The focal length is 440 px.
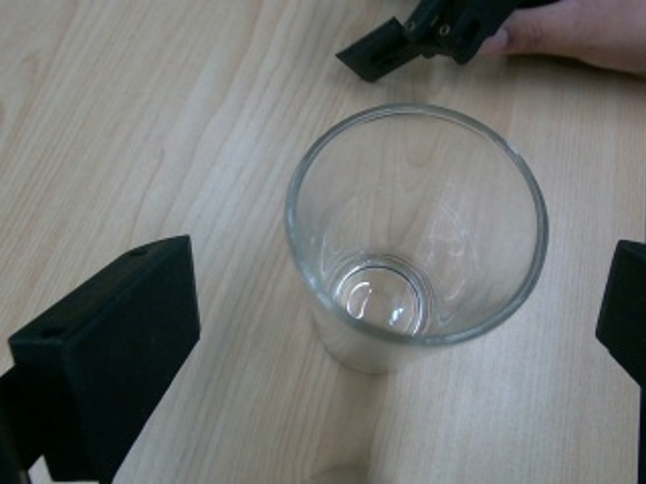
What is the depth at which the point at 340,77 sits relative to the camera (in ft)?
0.830

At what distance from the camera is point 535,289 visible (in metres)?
0.206

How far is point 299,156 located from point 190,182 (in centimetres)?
5.8

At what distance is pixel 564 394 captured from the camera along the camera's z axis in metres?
0.189

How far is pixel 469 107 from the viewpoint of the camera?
24.3cm

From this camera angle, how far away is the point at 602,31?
0.210m

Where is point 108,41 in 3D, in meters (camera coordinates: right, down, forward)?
(-0.125, -0.117, 0.265)

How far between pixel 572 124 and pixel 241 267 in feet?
0.652

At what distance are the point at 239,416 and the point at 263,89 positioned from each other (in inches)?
6.77

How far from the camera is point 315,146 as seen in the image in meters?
0.112

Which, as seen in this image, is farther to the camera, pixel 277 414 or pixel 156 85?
pixel 156 85

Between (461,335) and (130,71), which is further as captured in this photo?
(130,71)

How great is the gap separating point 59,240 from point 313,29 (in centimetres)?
18.3

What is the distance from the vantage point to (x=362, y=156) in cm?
12.8

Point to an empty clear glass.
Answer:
(414, 230)

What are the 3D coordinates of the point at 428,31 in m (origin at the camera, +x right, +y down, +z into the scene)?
(0.050, -0.100, 0.203)

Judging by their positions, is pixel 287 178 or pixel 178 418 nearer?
pixel 178 418

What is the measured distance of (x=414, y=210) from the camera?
0.161 m
